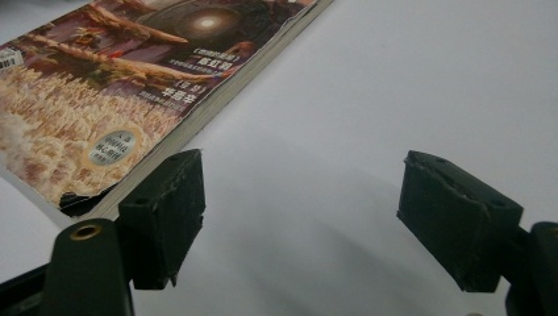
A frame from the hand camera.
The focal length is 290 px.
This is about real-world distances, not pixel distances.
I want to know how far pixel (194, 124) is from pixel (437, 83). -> 146 millimeters
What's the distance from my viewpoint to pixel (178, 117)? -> 145 millimeters
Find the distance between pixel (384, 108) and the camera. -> 161 millimeters
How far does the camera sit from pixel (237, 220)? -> 121 millimeters
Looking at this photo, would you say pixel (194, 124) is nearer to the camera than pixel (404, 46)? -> Yes
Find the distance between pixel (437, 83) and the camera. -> 174 millimeters
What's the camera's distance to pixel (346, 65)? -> 185 millimeters
